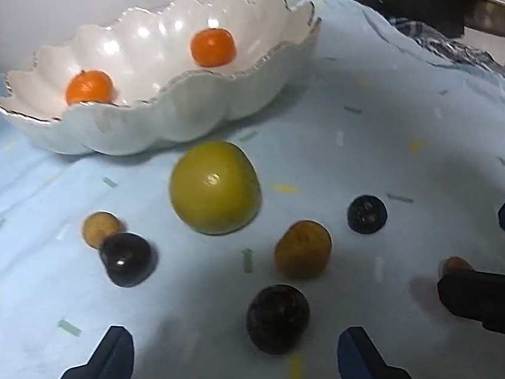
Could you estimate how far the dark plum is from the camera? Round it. about 14 cm
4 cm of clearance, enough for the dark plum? yes
